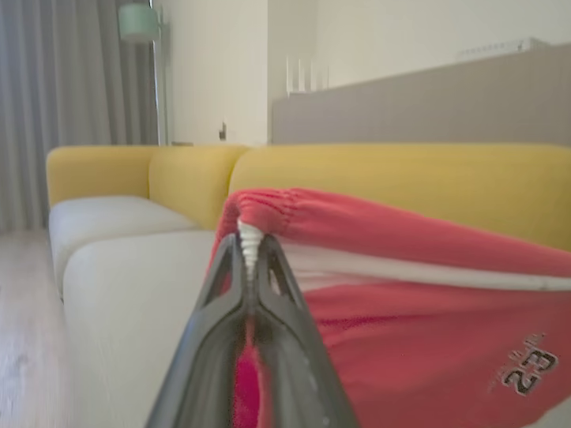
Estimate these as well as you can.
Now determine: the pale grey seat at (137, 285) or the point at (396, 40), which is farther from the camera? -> The point at (396, 40)
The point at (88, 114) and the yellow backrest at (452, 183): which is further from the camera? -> The point at (88, 114)
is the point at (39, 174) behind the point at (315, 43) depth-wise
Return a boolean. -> True
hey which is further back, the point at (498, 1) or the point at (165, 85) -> The point at (165, 85)
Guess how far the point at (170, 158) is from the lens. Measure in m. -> 2.06 m
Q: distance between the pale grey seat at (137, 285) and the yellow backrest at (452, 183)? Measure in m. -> 0.68 m
